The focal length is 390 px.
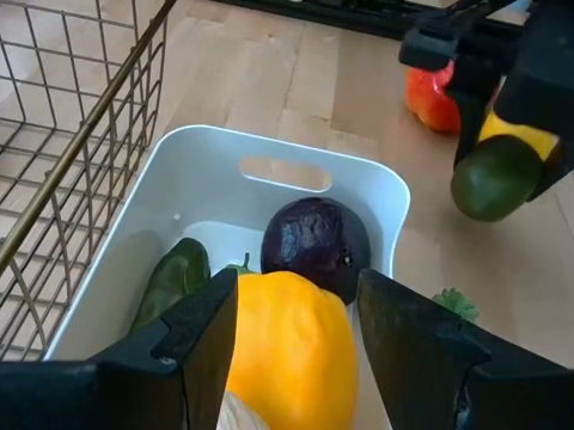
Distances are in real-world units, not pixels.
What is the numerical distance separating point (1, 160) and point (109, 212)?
10.1 centimetres

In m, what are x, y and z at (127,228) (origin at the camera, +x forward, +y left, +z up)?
(0.179, 0.076, -0.006)

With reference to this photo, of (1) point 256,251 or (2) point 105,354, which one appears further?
(1) point 256,251

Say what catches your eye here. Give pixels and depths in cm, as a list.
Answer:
- purple ball (316, 239): 20.7 cm
- green pepper (172, 281): 20.8 cm

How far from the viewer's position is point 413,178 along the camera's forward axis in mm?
340

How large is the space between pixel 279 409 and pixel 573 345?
0.229 meters

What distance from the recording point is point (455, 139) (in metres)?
0.384

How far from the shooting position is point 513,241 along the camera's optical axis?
12.34 inches

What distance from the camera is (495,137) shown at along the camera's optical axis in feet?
0.952

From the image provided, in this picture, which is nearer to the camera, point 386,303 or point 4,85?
point 386,303

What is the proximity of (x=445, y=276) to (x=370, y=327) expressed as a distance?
0.684 feet

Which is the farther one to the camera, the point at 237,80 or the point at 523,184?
the point at 237,80

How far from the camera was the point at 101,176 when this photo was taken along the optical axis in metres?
0.258

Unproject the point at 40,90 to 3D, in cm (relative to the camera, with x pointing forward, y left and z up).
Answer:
(33.1, 22.0, 11.2)

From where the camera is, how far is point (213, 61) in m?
0.401

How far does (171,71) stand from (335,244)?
273 millimetres

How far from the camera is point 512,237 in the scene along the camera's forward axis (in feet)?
1.037

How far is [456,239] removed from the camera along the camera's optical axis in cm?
30.5
